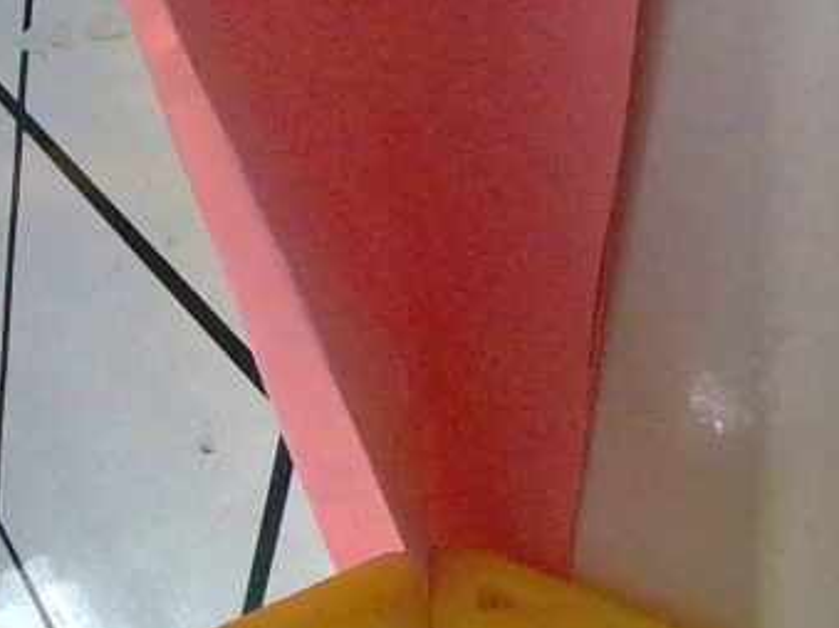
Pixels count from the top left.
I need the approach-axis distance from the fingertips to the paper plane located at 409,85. 1.9 centimeters.
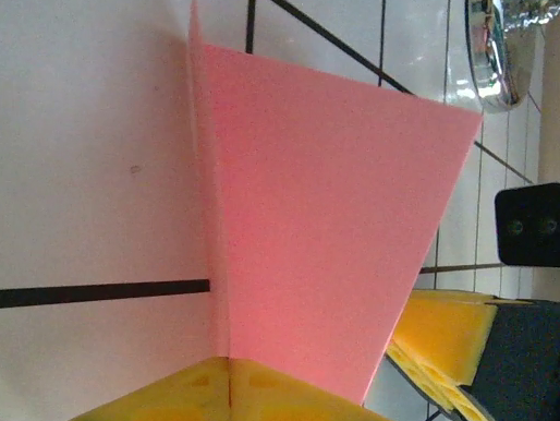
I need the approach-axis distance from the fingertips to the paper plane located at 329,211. 4.7 centimeters.
